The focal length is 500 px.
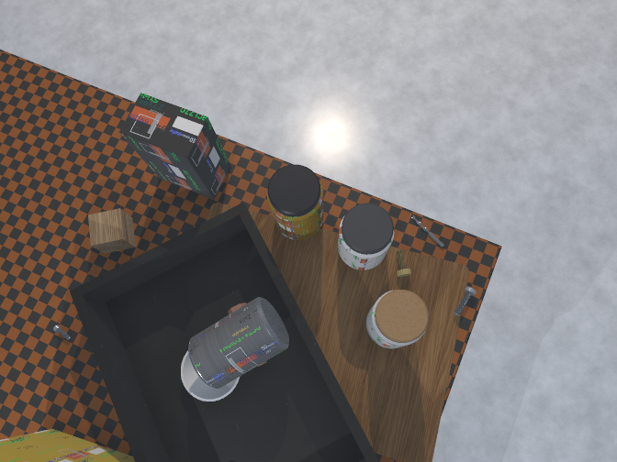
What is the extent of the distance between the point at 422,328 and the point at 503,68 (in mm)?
1264

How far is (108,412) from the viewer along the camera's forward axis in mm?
677

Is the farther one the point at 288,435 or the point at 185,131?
the point at 288,435

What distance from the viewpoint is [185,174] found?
2.244ft

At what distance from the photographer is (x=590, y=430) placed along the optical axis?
128.1 cm

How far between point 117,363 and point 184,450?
0.484 ft

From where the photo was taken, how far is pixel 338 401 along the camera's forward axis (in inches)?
23.62

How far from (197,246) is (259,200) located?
0.121 metres

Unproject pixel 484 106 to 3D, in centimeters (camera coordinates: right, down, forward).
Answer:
(53.7, -38.1, 153.6)

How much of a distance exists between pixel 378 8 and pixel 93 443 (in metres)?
1.513

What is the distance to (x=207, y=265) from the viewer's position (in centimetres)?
72.5

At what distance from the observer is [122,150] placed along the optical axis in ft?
2.572

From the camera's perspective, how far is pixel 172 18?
1.667 m

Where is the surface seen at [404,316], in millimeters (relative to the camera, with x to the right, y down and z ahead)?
(112, 100, 582)

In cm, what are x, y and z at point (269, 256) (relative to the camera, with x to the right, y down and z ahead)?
(-5.2, 3.3, 65.1)

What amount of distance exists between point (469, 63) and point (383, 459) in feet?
4.291

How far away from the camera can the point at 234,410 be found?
0.669 meters

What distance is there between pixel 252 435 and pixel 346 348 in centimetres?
17.2

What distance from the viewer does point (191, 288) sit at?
0.716 m
